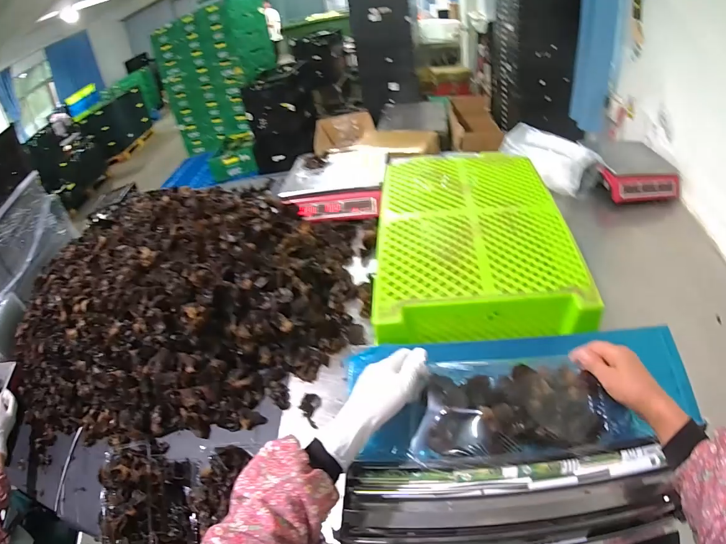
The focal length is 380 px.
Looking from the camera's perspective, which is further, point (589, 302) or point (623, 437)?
point (589, 302)

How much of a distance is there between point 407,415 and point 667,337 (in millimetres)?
414

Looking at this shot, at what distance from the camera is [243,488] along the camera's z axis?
0.320m

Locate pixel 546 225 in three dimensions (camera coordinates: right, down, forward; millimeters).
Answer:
(348, -95, 672)

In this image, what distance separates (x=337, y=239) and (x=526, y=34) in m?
1.399

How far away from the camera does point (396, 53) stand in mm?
2241

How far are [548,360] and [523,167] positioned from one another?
22.09 inches

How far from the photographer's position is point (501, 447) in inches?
14.81

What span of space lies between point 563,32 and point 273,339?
1717 millimetres

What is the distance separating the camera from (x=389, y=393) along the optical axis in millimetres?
395

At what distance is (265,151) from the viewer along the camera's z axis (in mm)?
3000

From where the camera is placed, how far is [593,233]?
928 millimetres

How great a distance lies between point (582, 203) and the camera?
1.027 metres

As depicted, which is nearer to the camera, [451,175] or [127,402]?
[127,402]

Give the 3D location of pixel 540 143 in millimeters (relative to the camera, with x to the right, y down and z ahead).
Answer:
(520, -404, 1019)

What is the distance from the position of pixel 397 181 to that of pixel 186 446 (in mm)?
735

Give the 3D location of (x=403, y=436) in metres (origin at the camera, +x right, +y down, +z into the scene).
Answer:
(0.043, 0.188, 0.408)

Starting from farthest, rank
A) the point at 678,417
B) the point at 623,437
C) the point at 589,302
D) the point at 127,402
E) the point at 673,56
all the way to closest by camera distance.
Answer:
the point at 673,56 > the point at 127,402 > the point at 589,302 > the point at 623,437 > the point at 678,417

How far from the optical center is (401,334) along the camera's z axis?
1.908 feet

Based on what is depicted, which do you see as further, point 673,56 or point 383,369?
point 673,56

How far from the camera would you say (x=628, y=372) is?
13.80 inches

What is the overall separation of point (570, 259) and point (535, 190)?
223 mm

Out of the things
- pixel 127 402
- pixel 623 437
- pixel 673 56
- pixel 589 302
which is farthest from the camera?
pixel 673 56
